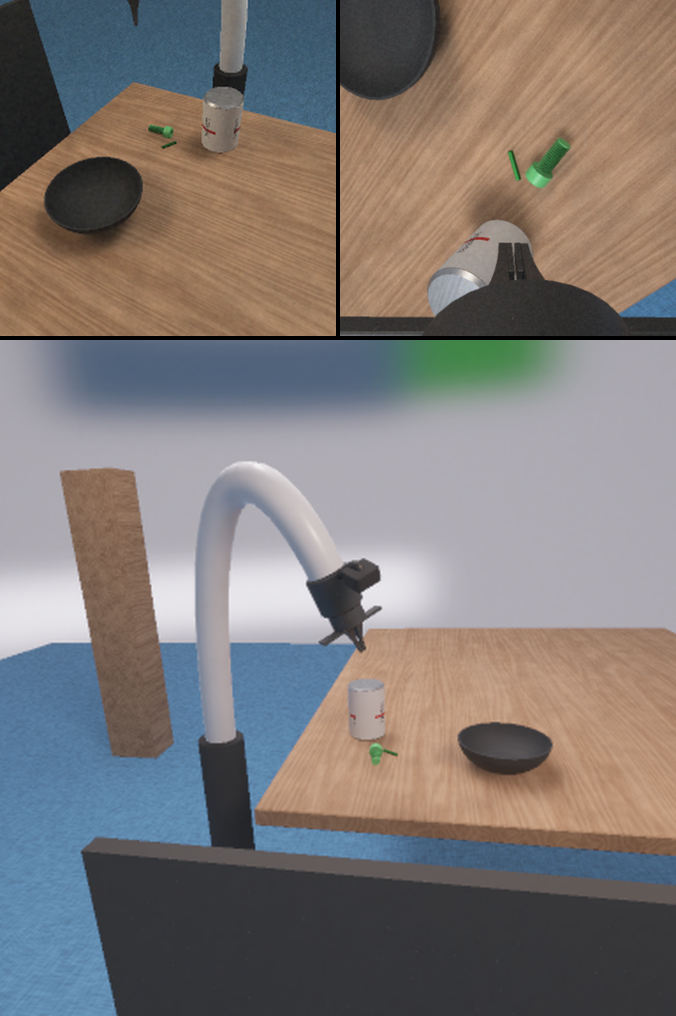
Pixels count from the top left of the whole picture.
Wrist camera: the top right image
does the bolt fall within 50 cm of gripper tips
Answer yes or no.
Answer: yes
how far forward along the gripper's axis is the driver bit relative to the finger tips
Use centimetres. Round it.
Answer: 22 cm
side-to-side offset of the bowl from fingertips
Use centimetres. Round it.
Answer: 14 cm to the left
